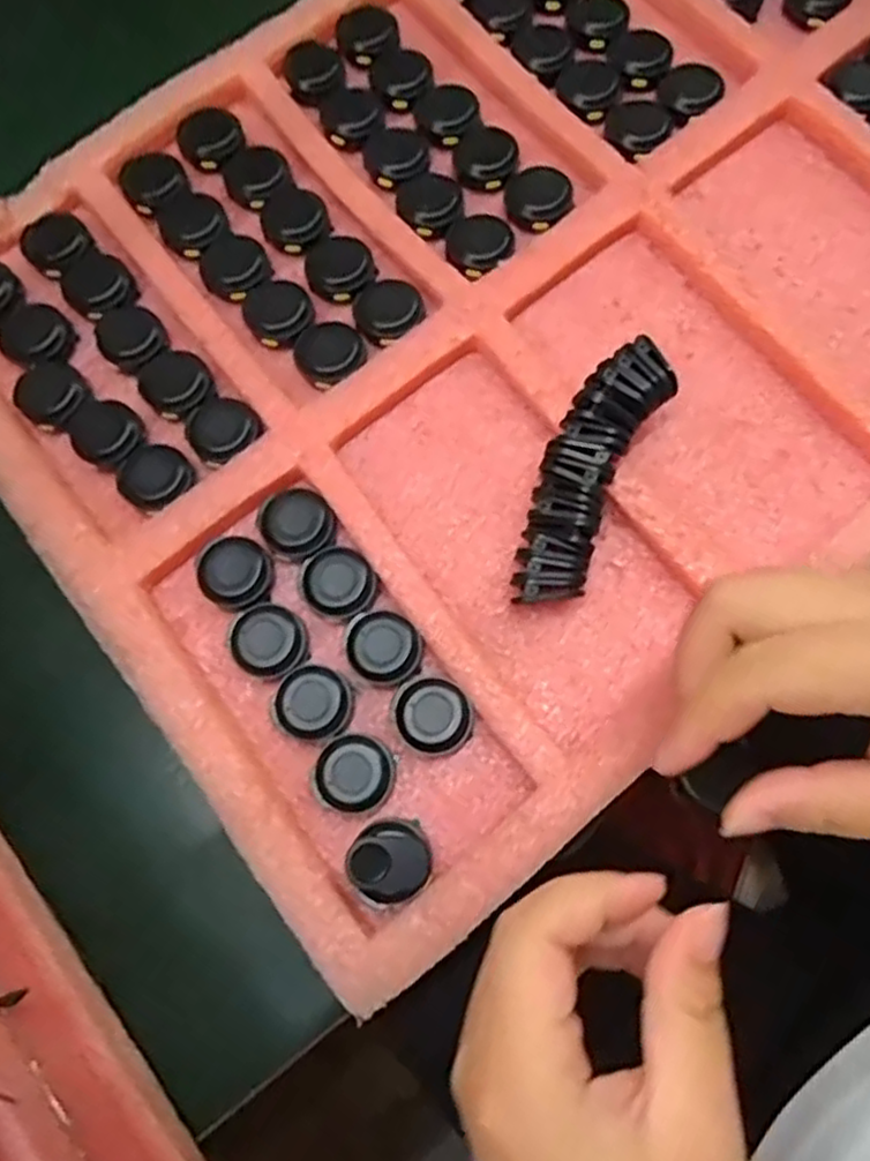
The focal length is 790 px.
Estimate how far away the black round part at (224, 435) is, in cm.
33.6
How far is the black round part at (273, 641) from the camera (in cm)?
31.2
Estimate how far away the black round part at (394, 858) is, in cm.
28.4
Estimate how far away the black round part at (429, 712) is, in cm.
30.2
